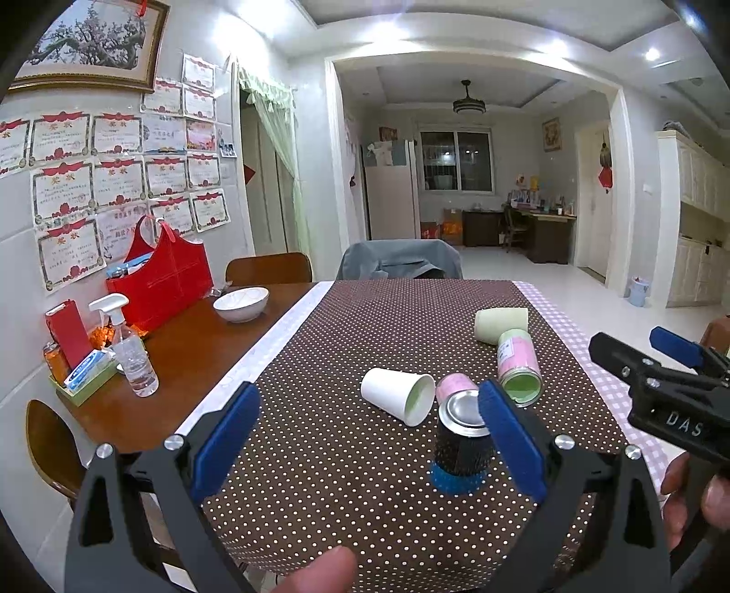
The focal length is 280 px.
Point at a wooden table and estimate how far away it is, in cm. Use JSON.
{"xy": [191, 345], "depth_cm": 61.6}
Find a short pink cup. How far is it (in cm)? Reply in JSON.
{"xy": [452, 385], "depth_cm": 34.7}
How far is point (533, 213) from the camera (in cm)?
337.6
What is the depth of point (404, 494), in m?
0.26
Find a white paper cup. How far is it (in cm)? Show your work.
Position in the image: (397, 396)
Edges: (394, 417), (400, 371)
Size in the image = √((400 − 394)² + (417 − 371)²) = 46 px
True size ≈ 6.1 cm
Depth = focal length × true size ÷ size in the image = 280 × 6.1 ÷ 46 = 37.1 cm
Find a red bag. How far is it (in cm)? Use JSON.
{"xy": [164, 278], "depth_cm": 77.0}
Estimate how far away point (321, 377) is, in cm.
48.1
